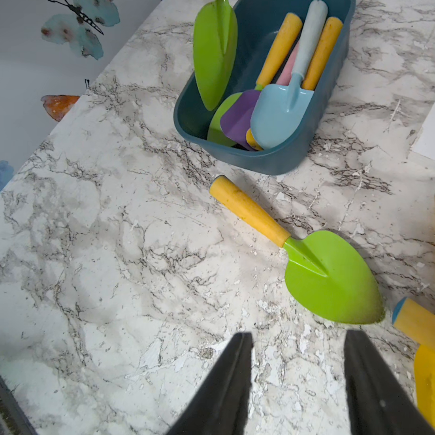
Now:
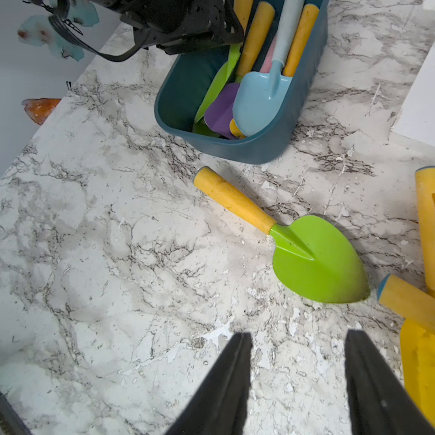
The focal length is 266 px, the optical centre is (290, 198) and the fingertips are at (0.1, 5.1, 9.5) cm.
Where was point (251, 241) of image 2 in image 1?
[264, 253]
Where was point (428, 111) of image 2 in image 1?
out of view
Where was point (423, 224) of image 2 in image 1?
out of view
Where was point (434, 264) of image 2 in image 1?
out of view
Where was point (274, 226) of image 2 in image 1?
[288, 239]
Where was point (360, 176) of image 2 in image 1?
[376, 194]
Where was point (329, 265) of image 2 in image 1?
[343, 283]
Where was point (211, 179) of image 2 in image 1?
[227, 188]
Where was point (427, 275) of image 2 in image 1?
out of view
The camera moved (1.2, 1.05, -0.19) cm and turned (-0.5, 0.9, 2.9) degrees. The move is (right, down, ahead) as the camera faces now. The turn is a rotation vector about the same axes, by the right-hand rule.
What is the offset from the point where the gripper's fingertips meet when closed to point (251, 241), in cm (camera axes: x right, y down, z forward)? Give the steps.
In image 1: (264, 253)
Lens distortion: small, but non-square pixels can throw off triangulation
Estimated depth ≈ 29.0 cm
Right of the camera ≈ -4.2 cm
Down from the camera ≈ 4.4 cm
Offset = (right, down, depth) - fingertips = (-4.2, 4.4, 29.0) - (0.1, 5.1, 9.5) = (-4.3, -0.7, 19.5) cm
Between the fingers? no
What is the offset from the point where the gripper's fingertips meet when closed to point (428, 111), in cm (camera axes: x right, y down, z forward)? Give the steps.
In image 1: out of view, so can't triangulate
Estimated depth ≈ 27.8 cm
Right of the camera ≈ 14.4 cm
Down from the camera ≈ -8.4 cm
Offset = (right, down, depth) - fingertips = (14.4, -8.4, 27.8) - (0.1, 5.1, 9.5) = (14.3, -13.5, 18.3) cm
Between the fingers? no
